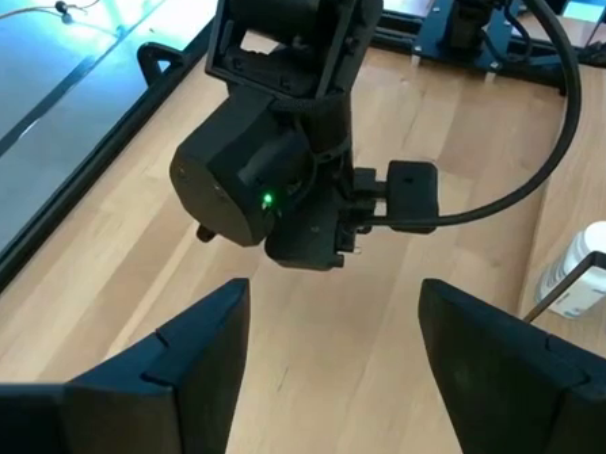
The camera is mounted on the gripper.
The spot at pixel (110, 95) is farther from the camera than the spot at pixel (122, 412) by 1.882 metres.
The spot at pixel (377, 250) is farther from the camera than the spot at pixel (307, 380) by 0.075 metres.
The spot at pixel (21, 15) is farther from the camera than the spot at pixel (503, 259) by 1.851 metres.
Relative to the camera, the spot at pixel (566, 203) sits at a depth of 0.449 metres.
